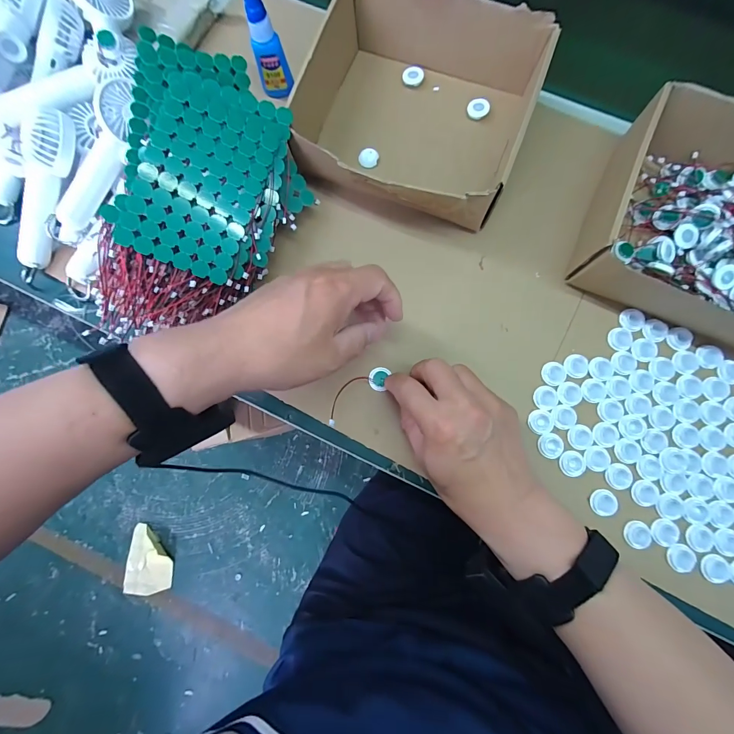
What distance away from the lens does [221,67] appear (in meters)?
0.326

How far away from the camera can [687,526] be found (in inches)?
12.22

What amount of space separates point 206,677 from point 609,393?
1220 mm

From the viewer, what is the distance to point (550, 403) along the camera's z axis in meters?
0.330

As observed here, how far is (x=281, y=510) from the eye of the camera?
1022 millimetres

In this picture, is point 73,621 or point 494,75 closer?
point 494,75

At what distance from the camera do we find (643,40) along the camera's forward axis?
49.0 cm

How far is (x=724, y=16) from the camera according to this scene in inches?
17.01

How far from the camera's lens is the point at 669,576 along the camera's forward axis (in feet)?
1.030

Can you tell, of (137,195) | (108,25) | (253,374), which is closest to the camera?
(253,374)

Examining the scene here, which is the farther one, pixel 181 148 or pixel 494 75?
pixel 494 75

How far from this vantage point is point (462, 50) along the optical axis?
0.384 m

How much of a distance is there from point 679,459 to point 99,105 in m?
0.612

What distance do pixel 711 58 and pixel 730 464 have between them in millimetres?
521

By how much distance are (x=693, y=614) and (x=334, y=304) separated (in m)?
0.403

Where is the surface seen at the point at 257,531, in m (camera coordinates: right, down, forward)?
(-0.317, 0.476, 1.011)

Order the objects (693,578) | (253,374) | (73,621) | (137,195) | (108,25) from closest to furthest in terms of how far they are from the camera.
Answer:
1. (253,374)
2. (137,195)
3. (693,578)
4. (108,25)
5. (73,621)

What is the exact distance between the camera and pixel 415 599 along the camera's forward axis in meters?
0.400

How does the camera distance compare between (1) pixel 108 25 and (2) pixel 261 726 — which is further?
(1) pixel 108 25

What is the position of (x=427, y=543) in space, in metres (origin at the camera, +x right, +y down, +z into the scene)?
(0.073, 0.214, 0.424)

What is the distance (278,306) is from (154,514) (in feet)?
3.520

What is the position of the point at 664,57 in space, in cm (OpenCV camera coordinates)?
(41.2, -42.9, 48.4)

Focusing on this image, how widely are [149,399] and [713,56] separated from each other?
29.65 inches
